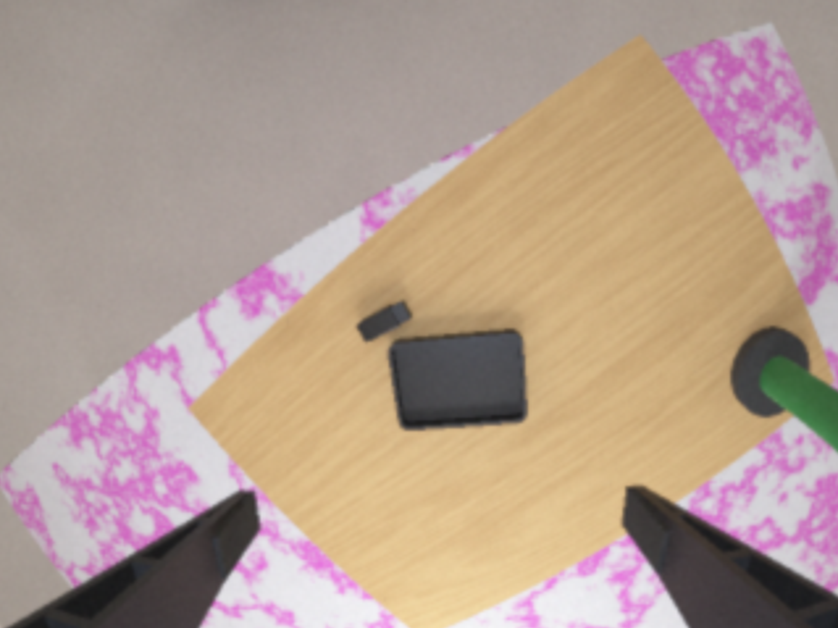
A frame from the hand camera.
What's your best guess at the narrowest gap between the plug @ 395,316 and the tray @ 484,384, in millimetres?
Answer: 11
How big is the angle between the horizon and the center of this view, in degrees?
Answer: 76
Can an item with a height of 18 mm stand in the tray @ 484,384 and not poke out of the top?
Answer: No.
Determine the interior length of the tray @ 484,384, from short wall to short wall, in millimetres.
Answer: 111
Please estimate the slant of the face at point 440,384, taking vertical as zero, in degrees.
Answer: 90
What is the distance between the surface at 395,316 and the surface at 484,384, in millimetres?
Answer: 102
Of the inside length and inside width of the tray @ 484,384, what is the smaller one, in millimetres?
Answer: 76
